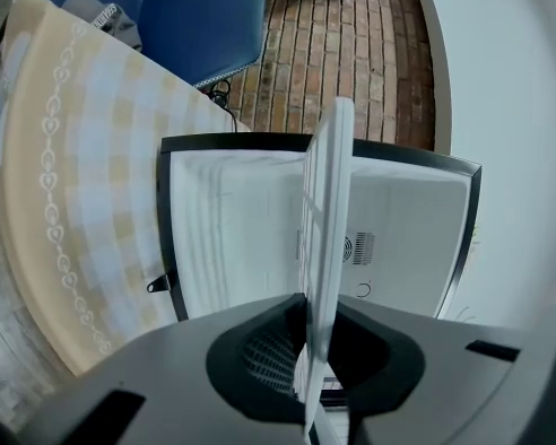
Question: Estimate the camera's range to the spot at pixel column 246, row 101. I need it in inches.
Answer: Around 21.7 in

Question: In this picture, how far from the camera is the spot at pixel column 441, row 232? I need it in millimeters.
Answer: Around 193 mm

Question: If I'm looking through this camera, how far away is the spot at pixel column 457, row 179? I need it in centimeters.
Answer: Around 15.1 cm

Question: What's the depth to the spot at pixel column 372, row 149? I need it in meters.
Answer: Around 0.164 m

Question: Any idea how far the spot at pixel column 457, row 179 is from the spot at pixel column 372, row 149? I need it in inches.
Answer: Around 5.5 in

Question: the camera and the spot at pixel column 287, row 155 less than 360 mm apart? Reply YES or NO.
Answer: YES

